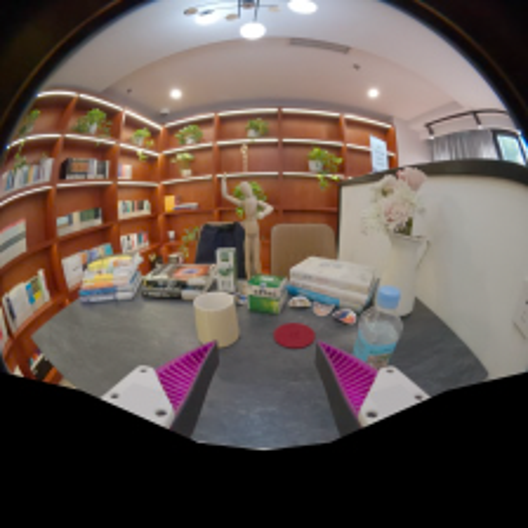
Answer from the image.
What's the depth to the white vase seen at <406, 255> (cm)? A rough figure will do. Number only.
41

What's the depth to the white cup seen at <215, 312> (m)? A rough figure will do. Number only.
0.35

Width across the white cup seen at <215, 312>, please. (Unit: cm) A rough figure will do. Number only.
8

